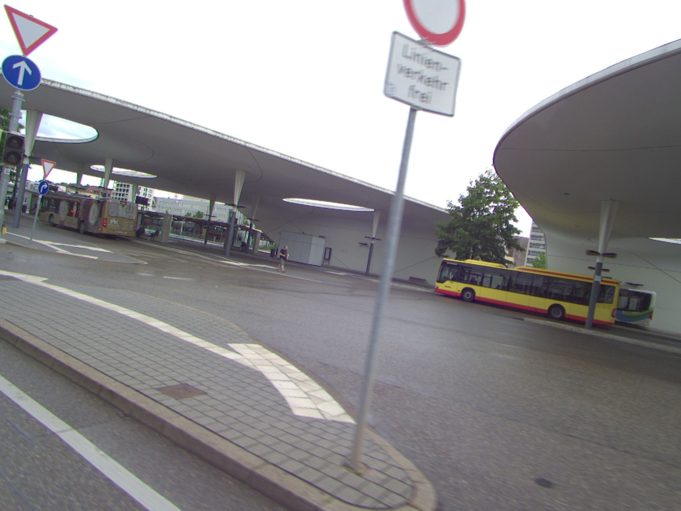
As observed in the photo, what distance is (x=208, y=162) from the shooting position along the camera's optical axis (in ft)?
110

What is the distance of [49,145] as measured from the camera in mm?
43093

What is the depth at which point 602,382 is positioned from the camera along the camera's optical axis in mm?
7941

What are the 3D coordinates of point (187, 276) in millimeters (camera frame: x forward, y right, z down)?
(16354, -5874, 776)

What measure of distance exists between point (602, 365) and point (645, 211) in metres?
16.1

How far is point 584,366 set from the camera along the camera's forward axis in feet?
32.2

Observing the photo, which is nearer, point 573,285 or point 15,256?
point 15,256

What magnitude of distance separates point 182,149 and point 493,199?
23207mm

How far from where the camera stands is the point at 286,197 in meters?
45.6

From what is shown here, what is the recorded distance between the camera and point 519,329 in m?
16.0

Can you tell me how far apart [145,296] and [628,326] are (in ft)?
107

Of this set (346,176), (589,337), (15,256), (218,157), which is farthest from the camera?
(346,176)

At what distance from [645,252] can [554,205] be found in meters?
17.4

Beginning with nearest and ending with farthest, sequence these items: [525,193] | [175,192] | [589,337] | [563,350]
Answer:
1. [563,350]
2. [589,337]
3. [525,193]
4. [175,192]

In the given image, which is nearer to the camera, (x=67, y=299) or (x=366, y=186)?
(x=67, y=299)

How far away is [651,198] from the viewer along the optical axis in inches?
769

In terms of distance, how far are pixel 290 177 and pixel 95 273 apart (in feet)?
70.4

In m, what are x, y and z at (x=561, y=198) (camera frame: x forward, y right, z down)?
(22.84, 12.22, -3.04)

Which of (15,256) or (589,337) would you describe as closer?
(15,256)

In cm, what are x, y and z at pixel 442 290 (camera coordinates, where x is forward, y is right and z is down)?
(3172, 782, 259)

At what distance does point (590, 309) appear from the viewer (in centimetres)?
2618

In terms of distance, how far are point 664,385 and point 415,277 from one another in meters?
40.8

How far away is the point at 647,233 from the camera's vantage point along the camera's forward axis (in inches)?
1095
